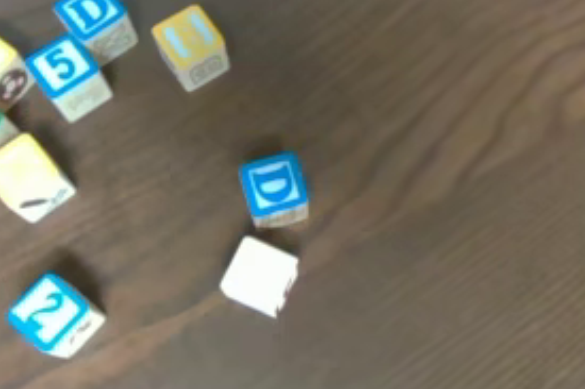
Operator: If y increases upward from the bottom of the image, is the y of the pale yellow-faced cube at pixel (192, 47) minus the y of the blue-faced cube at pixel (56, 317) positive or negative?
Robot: positive
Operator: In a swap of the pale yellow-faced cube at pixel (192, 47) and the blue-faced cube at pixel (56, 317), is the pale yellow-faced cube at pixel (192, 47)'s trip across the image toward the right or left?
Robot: left
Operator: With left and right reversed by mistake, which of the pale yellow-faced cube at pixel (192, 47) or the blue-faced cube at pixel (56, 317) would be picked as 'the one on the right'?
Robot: the blue-faced cube
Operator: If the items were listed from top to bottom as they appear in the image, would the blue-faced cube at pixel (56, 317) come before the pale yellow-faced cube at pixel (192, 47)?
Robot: no
